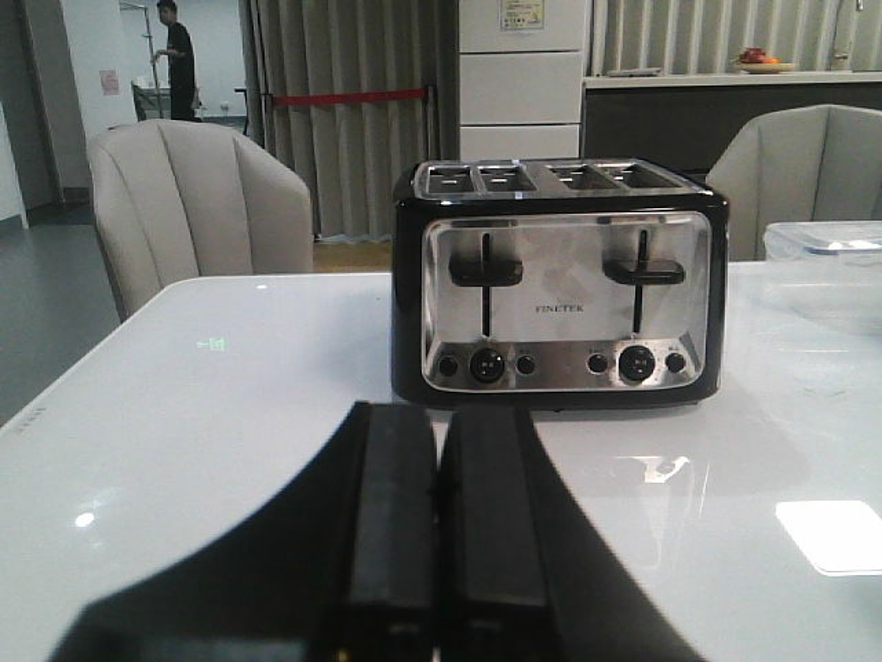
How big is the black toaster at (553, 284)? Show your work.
True size ≈ 24.7 cm
Edges: (393, 284), (724, 284)
Apparent size = 724 - 393 = 331 px
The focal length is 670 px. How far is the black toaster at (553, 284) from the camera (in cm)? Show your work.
Distance from the camera = focal length · true size / apparent size = 670 · 24.7 / 331 = 50.0 cm
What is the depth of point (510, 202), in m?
0.49
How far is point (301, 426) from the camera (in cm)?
53.4
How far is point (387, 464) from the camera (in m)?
0.10
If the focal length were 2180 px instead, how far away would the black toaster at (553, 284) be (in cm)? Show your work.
Distance from the camera = focal length · true size / apparent size = 2180 · 24.7 / 331 = 162.7 cm
